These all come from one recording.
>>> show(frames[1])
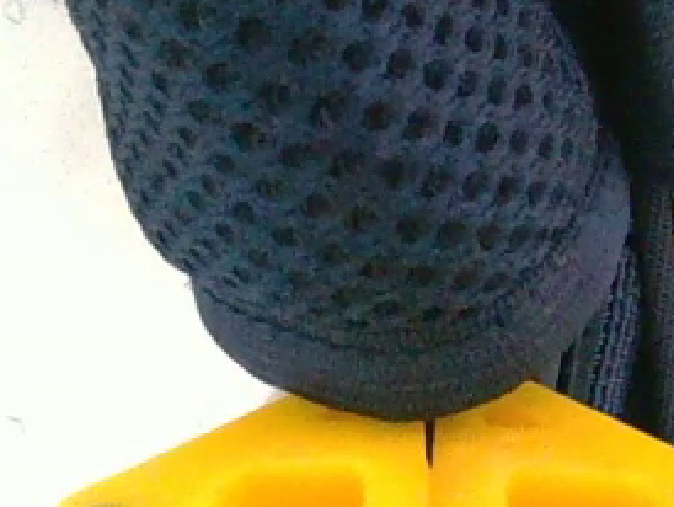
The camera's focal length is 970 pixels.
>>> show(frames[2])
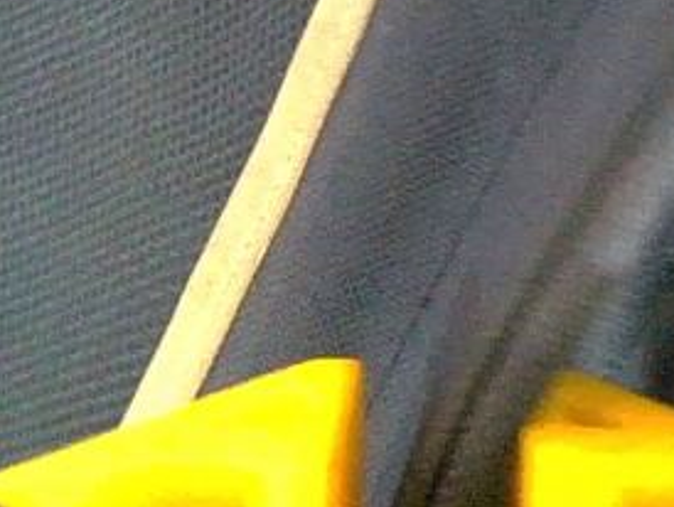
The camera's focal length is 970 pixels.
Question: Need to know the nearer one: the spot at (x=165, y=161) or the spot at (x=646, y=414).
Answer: Going with the spot at (x=646, y=414).

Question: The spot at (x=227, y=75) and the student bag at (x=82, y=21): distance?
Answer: Somewhere around 2.6 cm.

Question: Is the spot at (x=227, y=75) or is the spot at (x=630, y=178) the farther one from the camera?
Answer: My answer is the spot at (x=227, y=75).

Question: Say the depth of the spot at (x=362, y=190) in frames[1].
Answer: Looks like 6.8 cm.

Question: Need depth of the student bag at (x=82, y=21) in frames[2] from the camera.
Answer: It's 14.8 cm away.

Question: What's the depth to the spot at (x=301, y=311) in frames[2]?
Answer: Around 13.0 cm.

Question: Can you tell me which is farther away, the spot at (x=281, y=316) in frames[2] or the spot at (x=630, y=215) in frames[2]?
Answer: Looks like the spot at (x=281, y=316) in frames[2].

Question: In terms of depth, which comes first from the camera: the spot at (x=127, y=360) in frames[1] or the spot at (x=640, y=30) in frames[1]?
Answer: The spot at (x=640, y=30) in frames[1] is nearer.

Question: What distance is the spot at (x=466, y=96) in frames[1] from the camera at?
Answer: Approximately 6.9 cm.

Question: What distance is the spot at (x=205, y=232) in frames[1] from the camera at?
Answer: Looks like 7.4 cm.

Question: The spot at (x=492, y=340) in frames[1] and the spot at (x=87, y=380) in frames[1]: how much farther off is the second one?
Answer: 4.8 cm, approximately.

